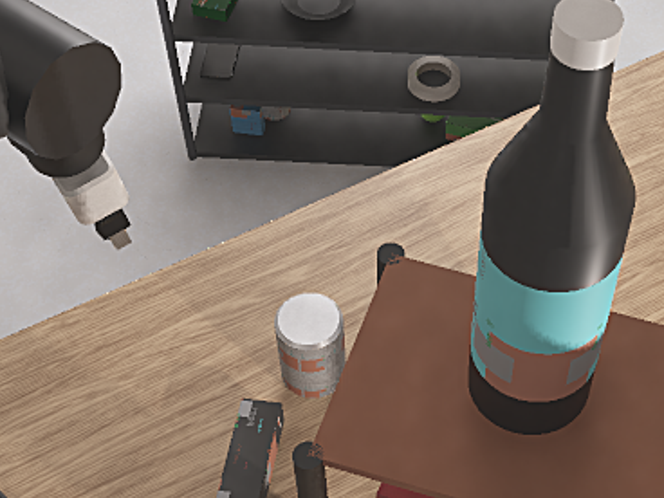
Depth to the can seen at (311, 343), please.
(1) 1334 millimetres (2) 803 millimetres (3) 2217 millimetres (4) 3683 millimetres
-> (1) 1334 millimetres
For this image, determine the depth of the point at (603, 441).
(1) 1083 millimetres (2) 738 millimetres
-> (2) 738 millimetres
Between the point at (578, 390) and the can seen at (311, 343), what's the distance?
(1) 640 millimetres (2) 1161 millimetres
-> (1) 640 millimetres
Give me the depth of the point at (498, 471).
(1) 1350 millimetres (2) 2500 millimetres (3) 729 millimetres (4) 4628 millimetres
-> (3) 729 millimetres
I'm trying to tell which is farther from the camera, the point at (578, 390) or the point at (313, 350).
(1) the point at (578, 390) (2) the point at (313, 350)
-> (2) the point at (313, 350)
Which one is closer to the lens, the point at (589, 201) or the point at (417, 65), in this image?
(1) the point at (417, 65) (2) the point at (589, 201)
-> (2) the point at (589, 201)
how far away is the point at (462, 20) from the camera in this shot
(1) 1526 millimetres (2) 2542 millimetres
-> (2) 2542 millimetres
